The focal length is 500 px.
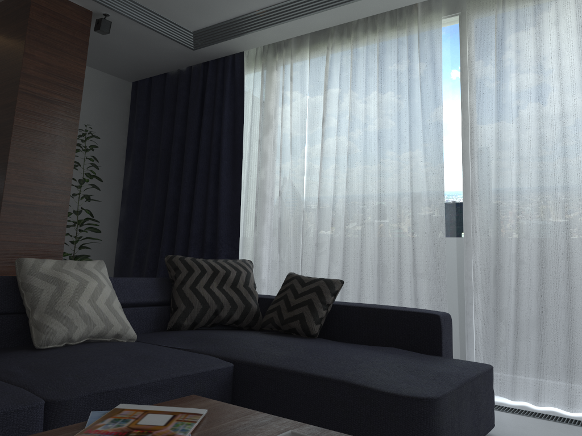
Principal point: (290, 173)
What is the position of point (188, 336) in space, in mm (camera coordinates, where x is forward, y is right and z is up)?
(2609, -533, -849)

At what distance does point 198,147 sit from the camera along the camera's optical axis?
4653 mm

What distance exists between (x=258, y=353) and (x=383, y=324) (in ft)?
2.59

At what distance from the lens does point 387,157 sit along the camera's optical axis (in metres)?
3.56

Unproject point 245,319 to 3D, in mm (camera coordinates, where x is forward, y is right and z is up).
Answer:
(3004, -274, -875)

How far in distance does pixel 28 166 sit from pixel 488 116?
9.92 ft

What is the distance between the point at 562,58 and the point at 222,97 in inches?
109

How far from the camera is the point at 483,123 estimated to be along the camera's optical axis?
10.4 ft

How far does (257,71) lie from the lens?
176 inches

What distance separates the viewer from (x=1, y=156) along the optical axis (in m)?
3.30

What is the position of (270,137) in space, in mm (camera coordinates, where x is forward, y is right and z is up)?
(4266, -176, 308)

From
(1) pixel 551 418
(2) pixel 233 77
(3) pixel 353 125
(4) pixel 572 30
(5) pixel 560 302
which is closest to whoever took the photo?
(1) pixel 551 418

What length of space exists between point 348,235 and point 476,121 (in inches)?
45.9

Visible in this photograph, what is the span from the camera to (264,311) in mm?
3153

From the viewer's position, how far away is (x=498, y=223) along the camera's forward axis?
9.70 ft

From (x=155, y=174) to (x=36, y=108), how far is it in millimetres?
1618

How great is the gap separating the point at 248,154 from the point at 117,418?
3326 mm

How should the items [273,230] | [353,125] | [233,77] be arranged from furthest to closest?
[233,77]
[273,230]
[353,125]

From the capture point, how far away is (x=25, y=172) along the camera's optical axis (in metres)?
3.33

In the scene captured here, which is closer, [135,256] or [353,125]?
[353,125]

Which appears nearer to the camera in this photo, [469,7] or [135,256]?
[469,7]

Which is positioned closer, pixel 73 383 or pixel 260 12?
pixel 73 383

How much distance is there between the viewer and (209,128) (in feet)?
15.0
